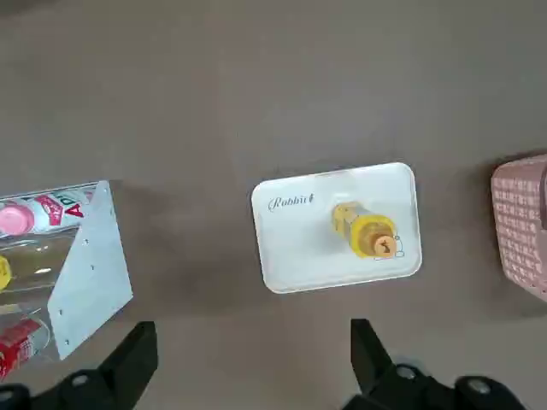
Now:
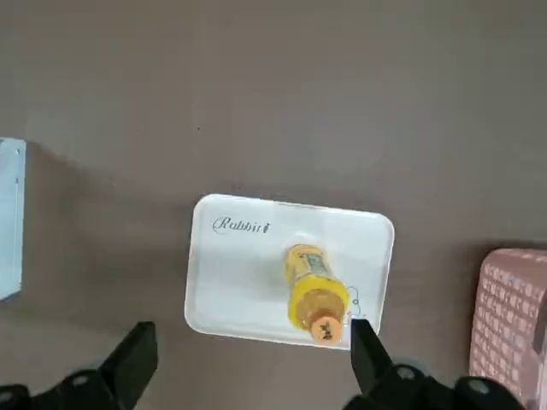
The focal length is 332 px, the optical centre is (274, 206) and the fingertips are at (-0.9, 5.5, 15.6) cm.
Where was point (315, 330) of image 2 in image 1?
[377, 248]
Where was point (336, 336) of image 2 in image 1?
[392, 250]
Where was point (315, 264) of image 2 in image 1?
[360, 211]
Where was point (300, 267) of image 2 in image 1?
[349, 217]
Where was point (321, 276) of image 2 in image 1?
[368, 215]
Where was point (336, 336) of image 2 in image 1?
[392, 249]
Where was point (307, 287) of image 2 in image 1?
[360, 224]
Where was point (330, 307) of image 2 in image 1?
[382, 231]
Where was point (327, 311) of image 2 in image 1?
[382, 234]
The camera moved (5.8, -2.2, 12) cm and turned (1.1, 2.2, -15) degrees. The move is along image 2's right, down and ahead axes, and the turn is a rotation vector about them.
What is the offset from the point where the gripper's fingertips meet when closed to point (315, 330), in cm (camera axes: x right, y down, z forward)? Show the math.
Same point in image 1: (377, 248)
Lens distortion: small
With the camera's turn undone = (377, 248) rotated by (-1.1, -2.2, 15) degrees = (349, 277)
Shift in y = 277 - 330 = -53 px
Pixels from centre = 277 - 206 = 71 px
Depth = (focal length × move down - pixels from centre × move ahead) / shift = (332 × (-2.2) - 71 × 12) / (-53) = (-730.4 - 852) / (-53) = -1582.4 / (-53) = 29.9 cm
Right of the camera ≈ 3.7 cm
Down from the camera ≈ 11.3 cm
From the fingertips = (right, down, depth) - fingertips = (3.7, 11.3, 29.9) - (-0.9, 5.5, 15.6) = (4.6, 5.8, 14.3) cm
Would the fingertips close on that exact spot? no
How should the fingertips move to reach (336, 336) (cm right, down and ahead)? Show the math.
Same point in image 1: (392, 250)
Lens distortion: small
With the camera's turn undone = (392, 250) rotated by (-1.1, -2.2, 15) degrees = (362, 283)
Shift in y = 283 - 336 = -53 px
Pixels from centre = 283 - 206 = 77 px
Depth = (focal length × move down - pixels from centre × move ahead) / shift = (332 × (-2.2) - 77 × 12) / (-53) = (-730.4 - 924) / (-53) = -1654.4 / (-53) = 31.2 cm
Right of the camera = (x - centre x) × depth / focal length = (336 - 274) × 31.2 / 332 = 5.8 cm
Down from the camera = (y - centre y) × depth / focal length = (336 - 206) × 31.2 / 332 = 12.2 cm
From the fingertips = (right, down, depth) - fingertips = (5.8, 12.2, 31.2) - (-0.9, 5.5, 15.6) = (6.7, 6.7, 15.6) cm
Would the fingertips close on that exact spot? no
